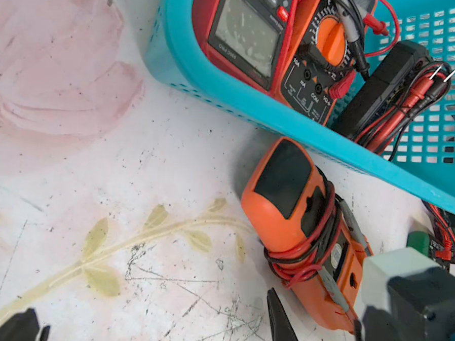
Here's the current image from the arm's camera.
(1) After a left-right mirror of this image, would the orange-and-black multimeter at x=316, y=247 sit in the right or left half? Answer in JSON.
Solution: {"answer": "left"}
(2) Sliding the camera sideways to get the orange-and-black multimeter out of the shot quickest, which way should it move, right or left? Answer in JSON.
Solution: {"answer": "left"}
